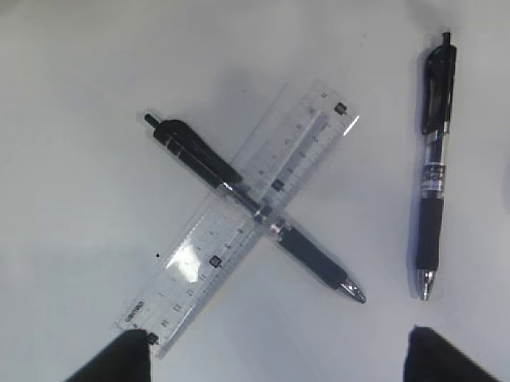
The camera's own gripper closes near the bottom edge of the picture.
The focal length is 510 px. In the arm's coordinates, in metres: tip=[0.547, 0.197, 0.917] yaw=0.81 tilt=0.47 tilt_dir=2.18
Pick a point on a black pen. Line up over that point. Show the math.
Black pen: at (441, 61)
Where the gripper would land: (245, 318)
Gap right in the image ~ 0.103 m
Gap up in the image ~ 0.138 m
Image right, in the arm's axes = (cos(yaw), sin(yaw)) = (cos(0.81), sin(0.81)) = (0.689, 0.724)
Image up, in the arm's axes = (-sin(yaw), cos(yaw)) = (-0.724, 0.689)
Move = gap right * image right + gap up * image up = 0.103 * (0.689, 0.724) + 0.138 * (-0.724, 0.689) = (-0.029, 0.170) m
New position = tip + move = (0.547, 0.197) + (-0.029, 0.170) = (0.518, 0.367) m
Distance to move = sqrt((-0.029)**2 + 0.170**2) = 0.172 m
Lined up before moving (within 0.02 m)? 0.172 >= 0.02, so no
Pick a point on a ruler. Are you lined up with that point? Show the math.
Ruler: at (296, 131)
Where the gripper would land: (245, 318)
Gap right in the image ~ 0.024 m
Gap up in the image ~ 0.096 m
Image right, in the arm's axes = (cos(yaw), sin(yaw)) = (cos(0.81), sin(0.81)) = (0.689, 0.724)
Image up, in the arm's axes = (-sin(yaw), cos(yaw)) = (-0.724, 0.689)
Move = gap right * image right + gap up * image up = 0.024 * (0.689, 0.724) + 0.096 * (-0.724, 0.689) = (-0.053, 0.084) m
New position = tip + move = (0.547, 0.197) + (-0.053, 0.084) = (0.494, 0.281) m
Distance to move = sqrt((-0.053)**2 + 0.084**2) = 0.099 m
Lined up (within 0.02 m)? 0.099 >= 0.02, so no
